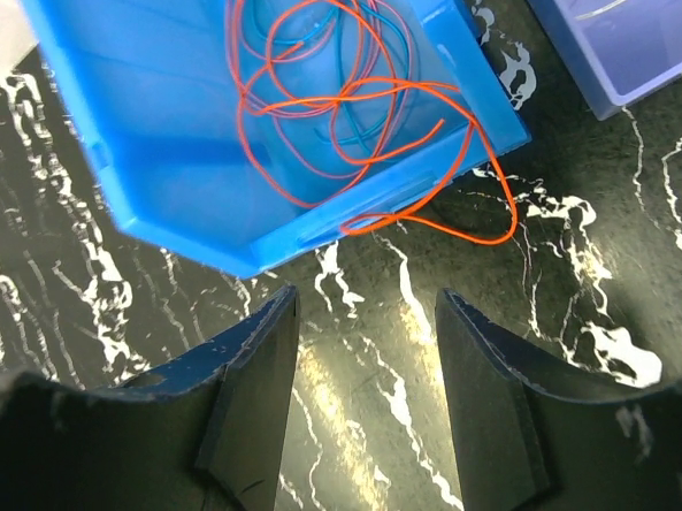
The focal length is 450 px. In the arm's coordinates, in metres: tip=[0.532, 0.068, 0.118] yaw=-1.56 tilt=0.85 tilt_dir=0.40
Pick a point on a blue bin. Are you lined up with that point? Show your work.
Blue bin: at (150, 143)
Spot straight below the gripper: (447, 256)
Error right in the image ≈ -0.109 m
Error up in the image ≈ 0.058 m
Image right, in the arm's axes = (cos(yaw), sin(yaw)) = (cos(-1.56), sin(-1.56)) = (0.011, -1.000)
Image up, in the arm's axes = (-sin(yaw), cos(yaw)) = (1.000, 0.011)
Move = error right × image right + error up × image up = -0.109 × (0.011, -1.000) + 0.058 × (1.000, 0.011) = (0.057, 0.110) m
New position = tip + move = (0.532, 0.068) + (0.057, 0.110) = (0.589, 0.178) m
Distance to move = √(0.057² + 0.110²) = 0.124 m
Lined up (within 0.02 m)? 0.124 ≥ 0.02, so no
